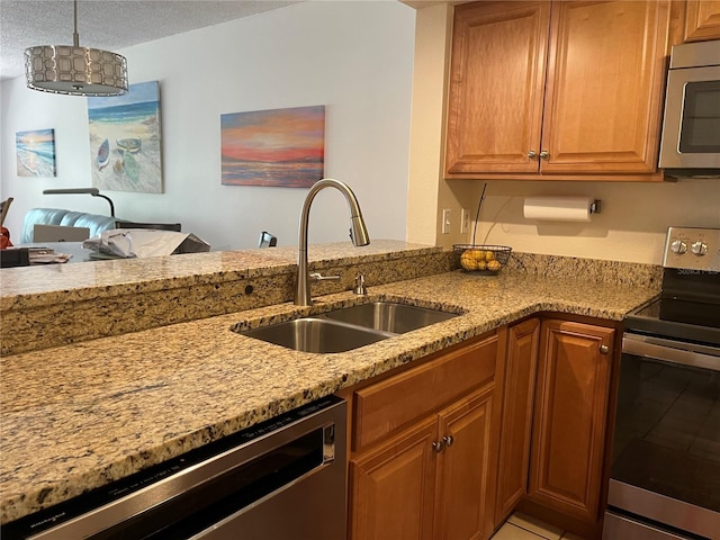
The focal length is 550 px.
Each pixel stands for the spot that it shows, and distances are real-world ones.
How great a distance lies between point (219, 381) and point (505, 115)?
5.96ft

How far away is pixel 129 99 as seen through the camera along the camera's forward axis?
5.29 m

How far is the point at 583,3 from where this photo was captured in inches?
85.5

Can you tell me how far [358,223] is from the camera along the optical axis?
5.17ft

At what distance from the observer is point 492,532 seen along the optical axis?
202 cm

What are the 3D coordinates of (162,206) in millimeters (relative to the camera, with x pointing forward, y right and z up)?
(5133, -1850, 595)

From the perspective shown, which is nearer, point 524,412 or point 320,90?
point 524,412

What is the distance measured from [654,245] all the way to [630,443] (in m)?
0.93

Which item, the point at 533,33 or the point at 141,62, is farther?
the point at 141,62

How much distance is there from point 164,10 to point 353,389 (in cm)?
393

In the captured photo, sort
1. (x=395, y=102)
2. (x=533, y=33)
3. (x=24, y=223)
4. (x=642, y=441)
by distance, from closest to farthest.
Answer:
(x=642, y=441)
(x=533, y=33)
(x=395, y=102)
(x=24, y=223)

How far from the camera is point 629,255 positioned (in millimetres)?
2422

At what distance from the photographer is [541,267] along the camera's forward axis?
266 centimetres

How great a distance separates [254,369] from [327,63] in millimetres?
2940

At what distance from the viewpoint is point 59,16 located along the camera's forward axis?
4367mm

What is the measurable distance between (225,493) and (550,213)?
198 centimetres

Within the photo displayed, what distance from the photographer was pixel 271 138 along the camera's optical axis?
13.2 feet

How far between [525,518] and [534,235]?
128cm

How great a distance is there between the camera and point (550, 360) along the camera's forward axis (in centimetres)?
207

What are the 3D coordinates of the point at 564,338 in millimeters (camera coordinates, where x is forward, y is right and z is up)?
(2025, 755, -252)

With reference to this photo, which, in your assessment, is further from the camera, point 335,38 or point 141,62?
point 141,62

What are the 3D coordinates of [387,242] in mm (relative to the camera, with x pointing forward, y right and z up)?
(2746, 138, 138)

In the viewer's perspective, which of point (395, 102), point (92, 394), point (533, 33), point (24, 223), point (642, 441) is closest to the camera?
point (92, 394)
